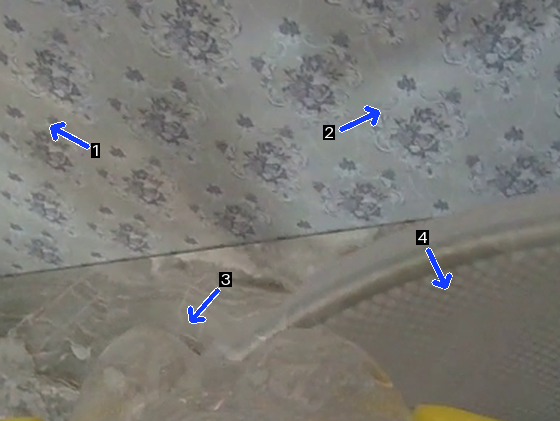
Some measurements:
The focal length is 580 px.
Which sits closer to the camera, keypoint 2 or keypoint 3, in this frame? Keypoint 2 is nearer the lens.
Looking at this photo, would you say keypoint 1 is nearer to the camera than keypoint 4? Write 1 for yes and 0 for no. 0
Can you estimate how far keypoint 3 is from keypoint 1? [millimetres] I get 206 mm.
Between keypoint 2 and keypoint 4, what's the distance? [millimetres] About 275 mm.
